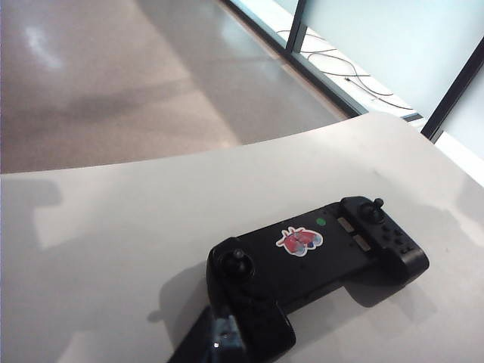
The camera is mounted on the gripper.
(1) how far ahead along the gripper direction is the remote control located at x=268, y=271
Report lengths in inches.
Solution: 6.7 inches
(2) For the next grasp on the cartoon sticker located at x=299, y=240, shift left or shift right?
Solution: Right
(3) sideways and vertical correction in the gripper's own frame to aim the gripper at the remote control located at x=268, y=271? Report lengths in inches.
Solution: 1.0 inches right, then 5.7 inches down
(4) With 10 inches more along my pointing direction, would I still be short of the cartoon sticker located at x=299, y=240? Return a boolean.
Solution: False
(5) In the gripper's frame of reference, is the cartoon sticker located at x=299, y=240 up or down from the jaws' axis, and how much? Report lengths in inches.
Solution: 5.6 inches down
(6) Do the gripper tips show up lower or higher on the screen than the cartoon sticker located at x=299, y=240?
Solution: Lower
